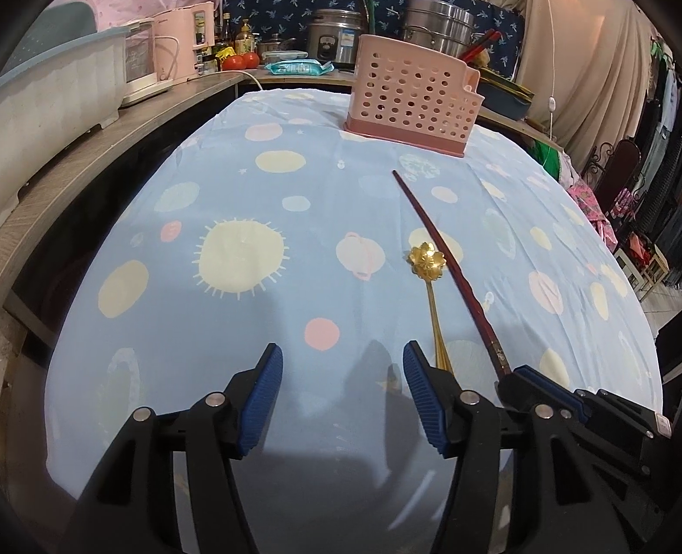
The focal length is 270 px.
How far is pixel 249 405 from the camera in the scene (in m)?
0.076

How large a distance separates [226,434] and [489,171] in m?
0.412

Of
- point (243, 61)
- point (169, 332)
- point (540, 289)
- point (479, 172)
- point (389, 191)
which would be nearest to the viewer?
point (169, 332)

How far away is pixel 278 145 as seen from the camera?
282mm

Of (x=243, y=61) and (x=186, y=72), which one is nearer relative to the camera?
(x=186, y=72)

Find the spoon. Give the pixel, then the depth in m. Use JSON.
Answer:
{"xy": [429, 290], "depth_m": 0.174}

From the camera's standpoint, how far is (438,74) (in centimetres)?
25.3

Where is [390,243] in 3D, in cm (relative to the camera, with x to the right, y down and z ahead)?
(3.7, -2.5, 19.7)

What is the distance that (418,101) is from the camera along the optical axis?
285 millimetres

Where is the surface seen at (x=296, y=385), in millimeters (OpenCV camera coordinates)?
(-22, 54, 125)

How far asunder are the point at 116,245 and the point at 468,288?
28.4 cm

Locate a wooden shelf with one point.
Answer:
(123, 138)

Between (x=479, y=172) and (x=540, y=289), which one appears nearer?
(x=540, y=289)

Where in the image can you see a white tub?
[50,111]

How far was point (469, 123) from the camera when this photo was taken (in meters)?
0.311

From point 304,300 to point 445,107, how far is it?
323 mm

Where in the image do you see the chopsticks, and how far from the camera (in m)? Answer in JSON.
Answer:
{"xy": [465, 289], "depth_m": 0.177}

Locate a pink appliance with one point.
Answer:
(180, 42)

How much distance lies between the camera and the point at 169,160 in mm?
255

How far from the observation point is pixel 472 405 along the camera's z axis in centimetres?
6.9

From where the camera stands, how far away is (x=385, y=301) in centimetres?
16.3

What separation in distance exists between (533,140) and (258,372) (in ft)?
3.828
